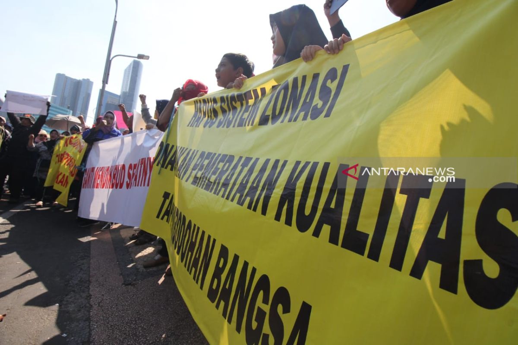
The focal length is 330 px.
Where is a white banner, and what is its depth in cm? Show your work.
Position in the image: (119, 178)
Endpoints: (98, 219), (142, 131)
Apparent size = √((142 − 98)² + (219 − 131)²) = 98 px
True size ≈ 106.6 cm
Distance = focal length × true size ÷ apparent size = 330 × 106.6 ÷ 98 = 359.0 cm
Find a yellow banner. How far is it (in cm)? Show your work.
Position in the image: (65, 165)
Endpoints: (56, 200), (73, 135)
Apparent size = √((73 − 56)² + (200 − 135)²) = 67 px
True size ≈ 96.9 cm
Distance = focal length × true size ÷ apparent size = 330 × 96.9 ÷ 67 = 477.3 cm
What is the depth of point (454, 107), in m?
1.411
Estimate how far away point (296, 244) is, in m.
1.630
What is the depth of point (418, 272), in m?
1.358
